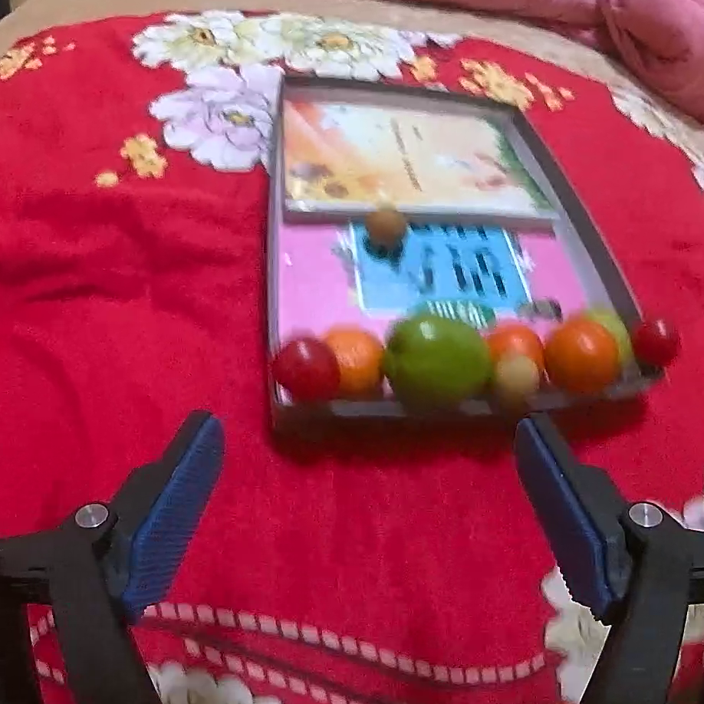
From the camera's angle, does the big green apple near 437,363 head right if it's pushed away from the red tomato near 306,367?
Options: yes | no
yes
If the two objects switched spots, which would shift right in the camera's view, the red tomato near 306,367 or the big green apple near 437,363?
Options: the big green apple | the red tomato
the red tomato
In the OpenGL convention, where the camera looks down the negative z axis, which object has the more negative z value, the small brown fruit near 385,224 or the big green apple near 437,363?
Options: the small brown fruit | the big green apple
the small brown fruit
